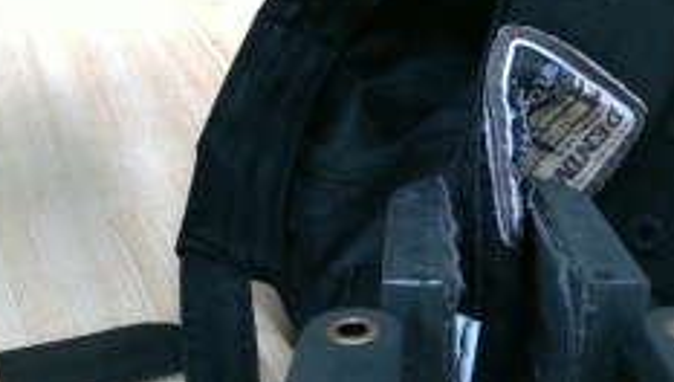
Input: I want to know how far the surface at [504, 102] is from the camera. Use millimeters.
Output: 92
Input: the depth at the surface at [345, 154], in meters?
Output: 0.162
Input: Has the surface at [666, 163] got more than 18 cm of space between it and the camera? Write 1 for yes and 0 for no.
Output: 0
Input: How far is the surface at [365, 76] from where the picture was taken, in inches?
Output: 6.3
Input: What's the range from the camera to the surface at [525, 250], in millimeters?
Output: 90
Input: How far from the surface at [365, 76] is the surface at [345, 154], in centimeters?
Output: 2.0
